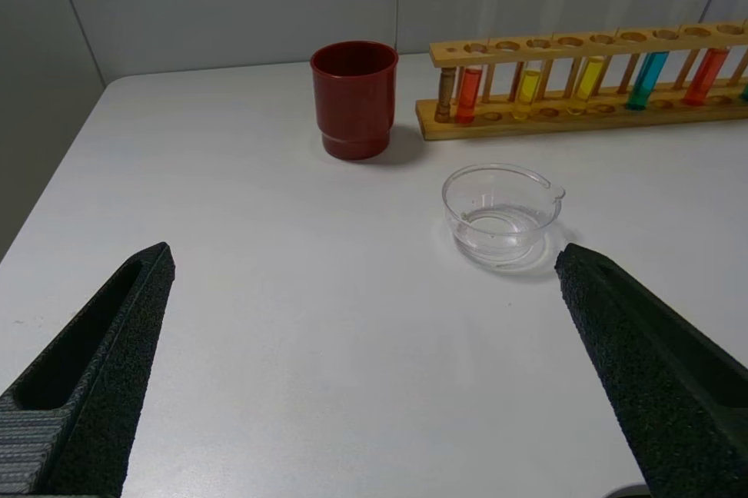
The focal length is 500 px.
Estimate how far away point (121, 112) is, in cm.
59.5
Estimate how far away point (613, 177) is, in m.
0.45
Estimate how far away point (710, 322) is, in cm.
33.2
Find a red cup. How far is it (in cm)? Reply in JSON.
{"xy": [359, 124], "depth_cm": 46.5}
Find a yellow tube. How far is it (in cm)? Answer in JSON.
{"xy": [595, 62], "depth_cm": 47.0}
